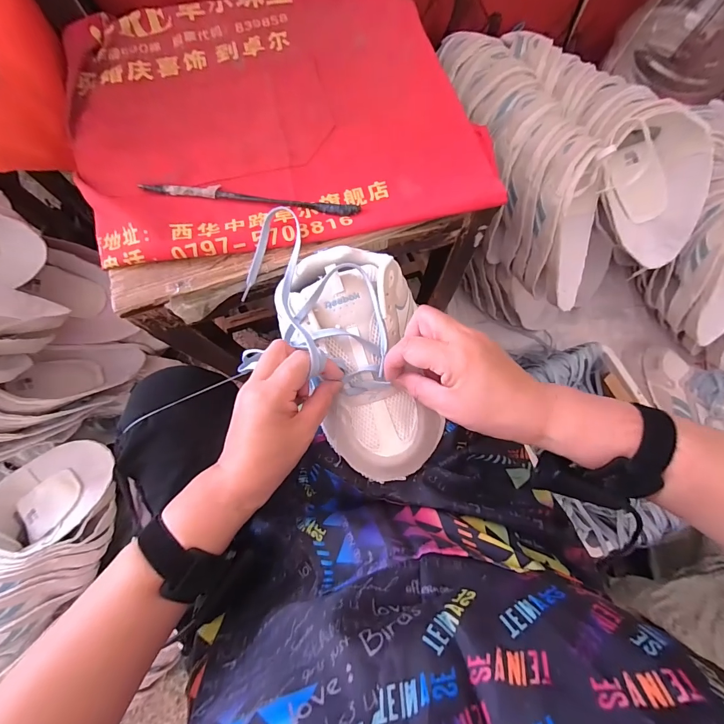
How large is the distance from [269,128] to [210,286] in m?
0.193

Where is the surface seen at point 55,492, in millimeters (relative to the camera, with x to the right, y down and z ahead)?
(-531, 227, 628)

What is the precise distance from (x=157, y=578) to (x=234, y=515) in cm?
6.1

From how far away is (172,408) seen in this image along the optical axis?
14.19 inches

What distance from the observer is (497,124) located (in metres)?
0.534

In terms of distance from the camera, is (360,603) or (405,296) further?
(405,296)

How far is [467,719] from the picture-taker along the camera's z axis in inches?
6.03

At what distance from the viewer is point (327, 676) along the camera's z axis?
18.6cm

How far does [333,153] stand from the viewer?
402mm

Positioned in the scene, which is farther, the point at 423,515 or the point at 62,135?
the point at 62,135

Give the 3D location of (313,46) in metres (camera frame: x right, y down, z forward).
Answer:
(-0.058, -0.376, 0.433)

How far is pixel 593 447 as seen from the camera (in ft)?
0.847

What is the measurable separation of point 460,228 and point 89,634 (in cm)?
47.9

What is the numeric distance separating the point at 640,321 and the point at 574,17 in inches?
23.99

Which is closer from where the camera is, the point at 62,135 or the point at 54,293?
the point at 62,135

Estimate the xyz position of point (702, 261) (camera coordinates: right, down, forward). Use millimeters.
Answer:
(574, -170, 610)

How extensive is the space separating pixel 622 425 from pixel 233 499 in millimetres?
288

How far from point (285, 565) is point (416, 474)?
0.140 m

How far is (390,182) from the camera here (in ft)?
1.294

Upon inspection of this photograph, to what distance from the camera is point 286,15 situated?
0.446m

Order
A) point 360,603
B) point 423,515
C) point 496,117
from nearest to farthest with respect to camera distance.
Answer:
point 360,603
point 423,515
point 496,117

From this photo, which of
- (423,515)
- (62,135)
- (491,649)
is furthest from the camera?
(62,135)

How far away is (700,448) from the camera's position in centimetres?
24.3
